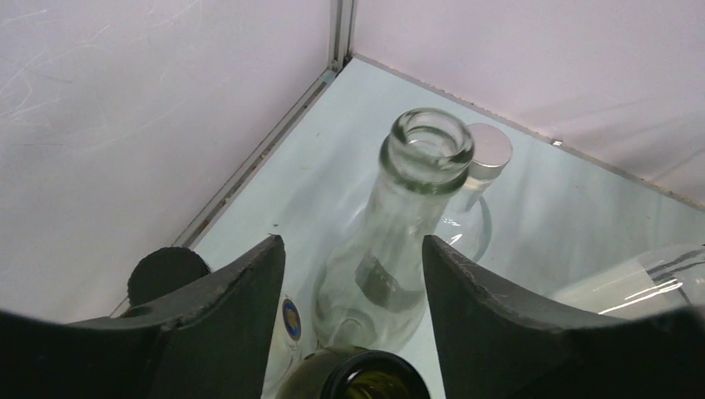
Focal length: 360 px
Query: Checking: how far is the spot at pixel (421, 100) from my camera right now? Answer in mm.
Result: 556 mm
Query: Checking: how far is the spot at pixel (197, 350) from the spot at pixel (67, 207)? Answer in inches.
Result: 11.6 in
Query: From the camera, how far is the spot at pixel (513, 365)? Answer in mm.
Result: 64 mm
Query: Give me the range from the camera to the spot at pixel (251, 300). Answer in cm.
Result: 10.5 cm
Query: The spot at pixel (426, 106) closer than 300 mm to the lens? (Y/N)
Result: N
